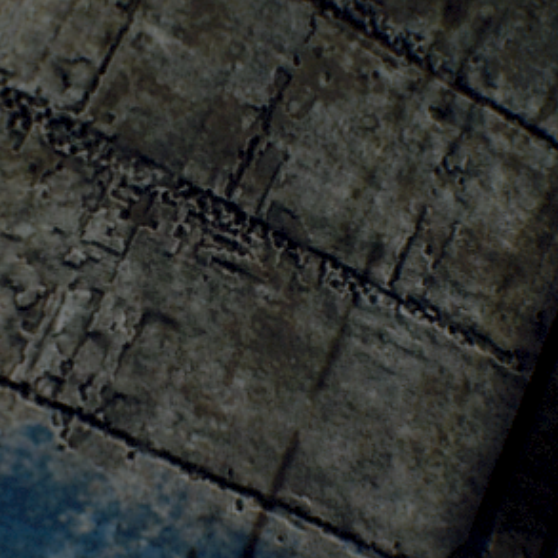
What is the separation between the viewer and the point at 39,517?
0.78 m

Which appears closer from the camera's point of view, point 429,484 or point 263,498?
point 263,498

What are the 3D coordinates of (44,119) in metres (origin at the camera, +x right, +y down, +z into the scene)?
(-0.32, -0.22, 0.77)

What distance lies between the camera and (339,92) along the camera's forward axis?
90 centimetres

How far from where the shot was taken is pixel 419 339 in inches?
37.8

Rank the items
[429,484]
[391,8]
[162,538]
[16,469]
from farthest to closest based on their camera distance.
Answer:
[429,484], [391,8], [162,538], [16,469]

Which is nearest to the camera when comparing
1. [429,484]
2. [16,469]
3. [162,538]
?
[16,469]

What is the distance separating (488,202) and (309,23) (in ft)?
1.27

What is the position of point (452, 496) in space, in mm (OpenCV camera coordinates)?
(250, 321, 980)

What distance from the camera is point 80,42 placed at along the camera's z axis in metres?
0.78

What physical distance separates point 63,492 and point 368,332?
0.48 meters

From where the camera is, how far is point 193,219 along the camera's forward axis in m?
0.84

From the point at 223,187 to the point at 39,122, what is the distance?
268 millimetres

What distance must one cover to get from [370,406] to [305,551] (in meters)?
0.22

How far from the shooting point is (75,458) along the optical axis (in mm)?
795

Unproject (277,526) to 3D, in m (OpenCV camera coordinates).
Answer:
(-0.01, 0.35, 0.89)

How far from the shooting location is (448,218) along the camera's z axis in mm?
968

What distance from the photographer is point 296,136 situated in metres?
0.89

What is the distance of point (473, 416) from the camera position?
99cm

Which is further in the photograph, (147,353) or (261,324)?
(261,324)

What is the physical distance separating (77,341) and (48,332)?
40 mm

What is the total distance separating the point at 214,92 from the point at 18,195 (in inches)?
12.1
